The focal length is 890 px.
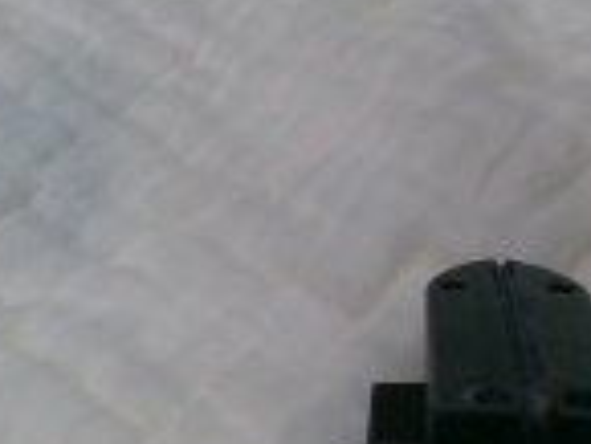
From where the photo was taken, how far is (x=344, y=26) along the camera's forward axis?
14.3 cm

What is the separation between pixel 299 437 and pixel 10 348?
0.041m

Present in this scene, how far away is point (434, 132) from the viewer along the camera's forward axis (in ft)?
0.431

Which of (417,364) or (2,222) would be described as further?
(2,222)

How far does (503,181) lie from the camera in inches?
4.94

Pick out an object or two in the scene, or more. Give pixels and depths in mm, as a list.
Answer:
- cloth (165,87): 142 mm

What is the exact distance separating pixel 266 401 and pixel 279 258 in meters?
0.021

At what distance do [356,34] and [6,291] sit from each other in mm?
65

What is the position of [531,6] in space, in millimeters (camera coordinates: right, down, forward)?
(38, -35, 141)

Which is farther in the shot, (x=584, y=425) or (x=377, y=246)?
(x=377, y=246)

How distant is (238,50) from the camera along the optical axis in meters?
0.144

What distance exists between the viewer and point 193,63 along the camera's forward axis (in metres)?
0.143

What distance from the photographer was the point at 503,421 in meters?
0.071

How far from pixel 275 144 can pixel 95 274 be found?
0.032 meters

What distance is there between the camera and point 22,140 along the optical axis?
14.0 centimetres

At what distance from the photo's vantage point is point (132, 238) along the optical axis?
12.9 cm

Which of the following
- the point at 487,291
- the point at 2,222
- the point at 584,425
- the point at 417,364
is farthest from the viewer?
the point at 2,222

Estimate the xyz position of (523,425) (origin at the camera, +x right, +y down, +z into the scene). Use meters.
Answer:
(0.019, 0.017, 0.070)
